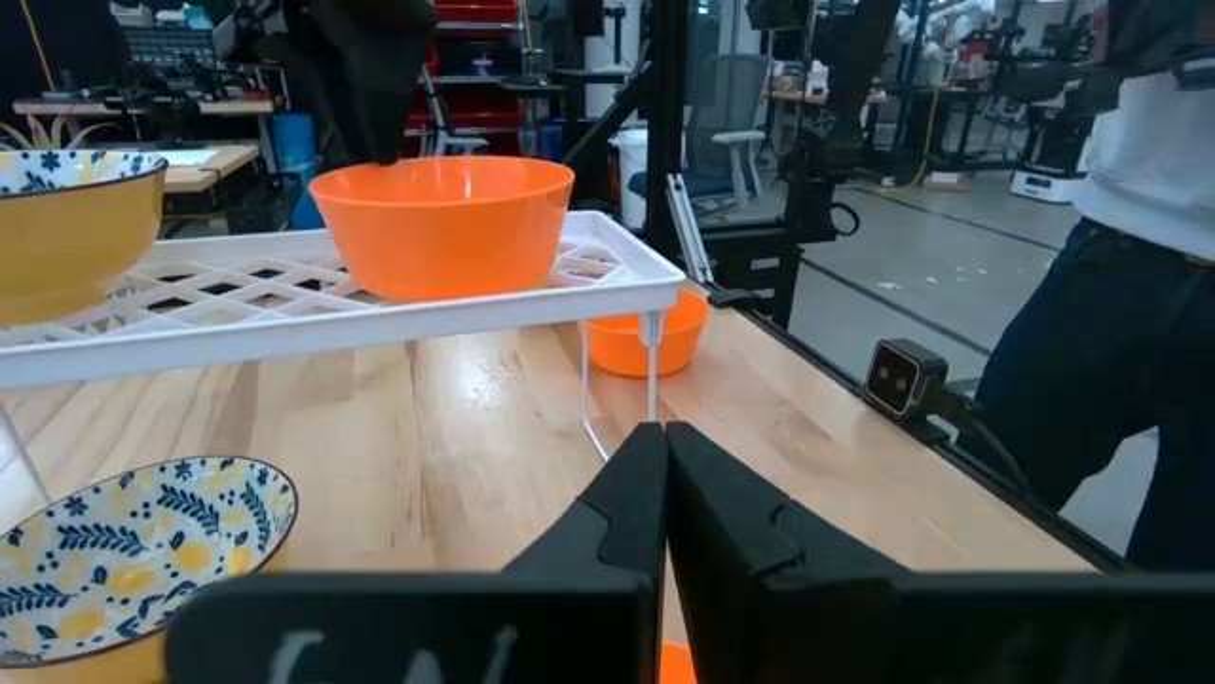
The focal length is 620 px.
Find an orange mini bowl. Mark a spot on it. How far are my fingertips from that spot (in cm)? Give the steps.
Where the fingertips would meet: at (669, 456), depth ≈ 11.0 cm
Orange mini bowl: at (445, 221), depth ≈ 23.8 cm
Forward = object depth - fingertip depth = 23.8 - 11.0 = 12.8 cm
Right of the fingertips ≈ -7.5 cm
Down from the fingertips ≈ -6.8 cm
Total distance = sqrt(forward^2 + right^2 + down^2) = sqrt(12.8^2 + (-7.5)^2 + (-6.8)^2) = 16.3 cm
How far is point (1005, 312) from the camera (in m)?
2.41
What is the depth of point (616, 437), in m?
0.43
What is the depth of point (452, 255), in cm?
24.5
